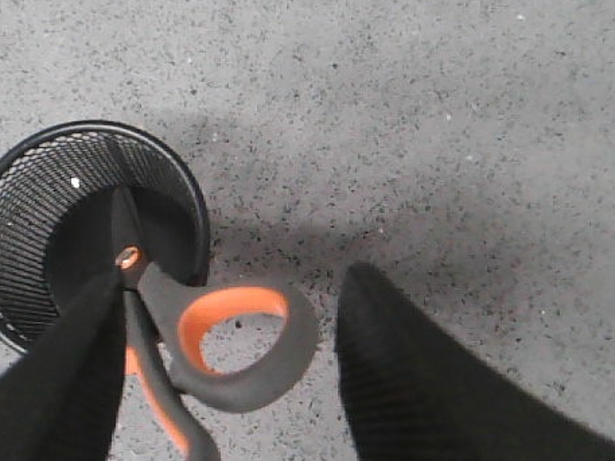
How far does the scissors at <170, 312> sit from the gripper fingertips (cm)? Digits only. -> 9.2
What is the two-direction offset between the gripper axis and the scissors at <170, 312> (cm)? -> left 1.9, down 5.1
